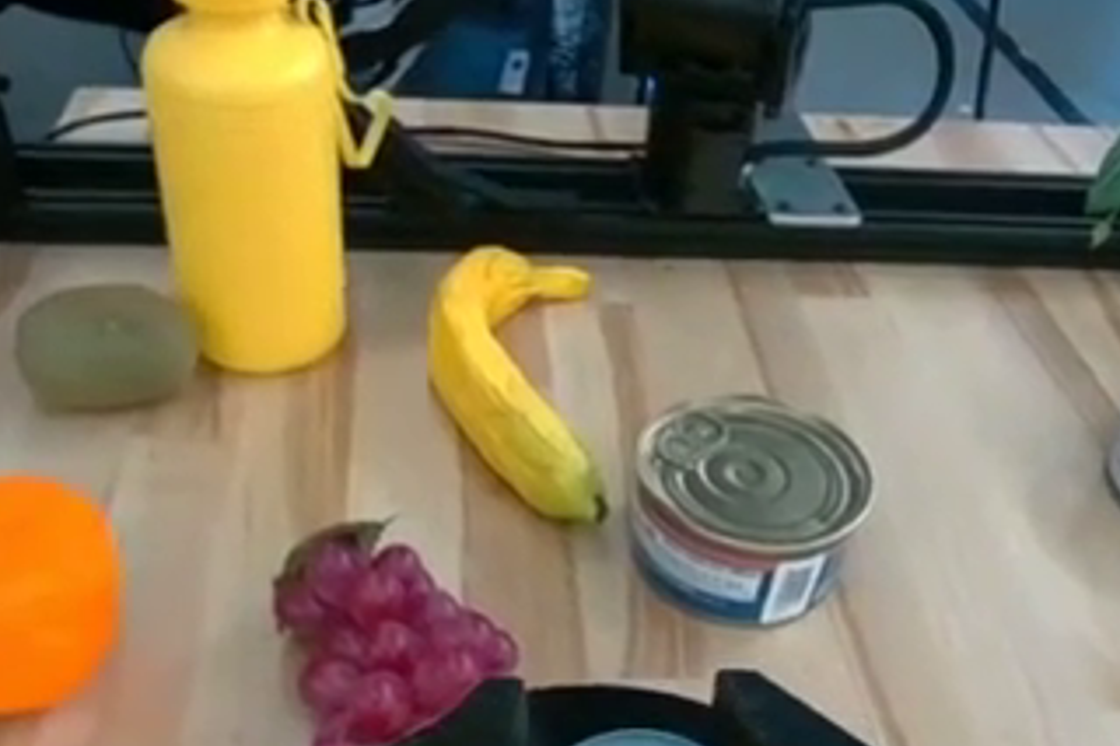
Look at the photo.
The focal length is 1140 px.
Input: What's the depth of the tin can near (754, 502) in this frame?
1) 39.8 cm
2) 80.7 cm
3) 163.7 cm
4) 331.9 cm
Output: 1
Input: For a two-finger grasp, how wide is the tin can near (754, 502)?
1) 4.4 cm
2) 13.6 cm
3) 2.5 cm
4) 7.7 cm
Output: 4
